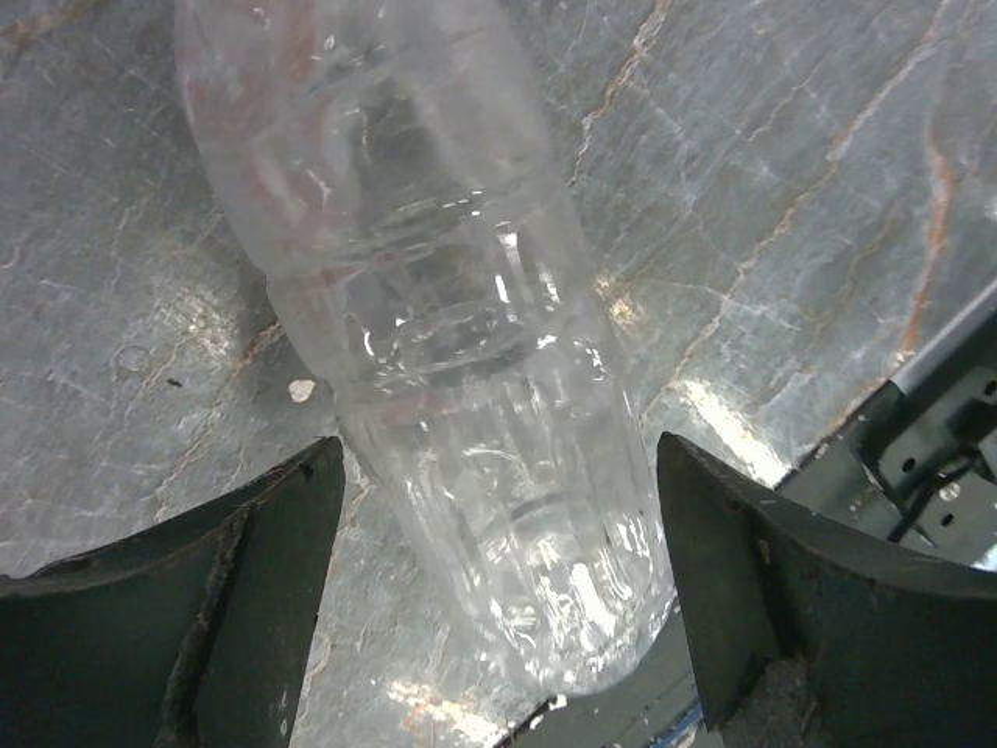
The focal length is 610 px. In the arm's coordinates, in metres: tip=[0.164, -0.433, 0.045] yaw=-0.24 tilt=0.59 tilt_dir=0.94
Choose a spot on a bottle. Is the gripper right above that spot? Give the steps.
Bottle: at (371, 131)
Spot straight below the gripper: (472, 406)
Offset right in the picture ~ -0.025 m
Offset up in the picture ~ 0.074 m
Picture right, in the arm's axes = (cos(yaw), sin(yaw)) = (cos(-0.24), sin(-0.24)) = (0.971, -0.238)
Picture up, in the arm's axes = (-sin(yaw), cos(yaw)) = (0.238, 0.971)
Move = offset right * picture right + offset up * picture up = -0.025 * (0.971, -0.238) + 0.074 * (0.238, 0.971) = (-0.007, 0.078) m
Target = tip + move = (0.164, -0.433) + (-0.007, 0.078) = (0.157, -0.355) m
Distance to move = sqrt((-0.007)**2 + 0.078**2) = 0.078 m
Lined up (within 0.02 m)? 0.078 >= 0.02, so no
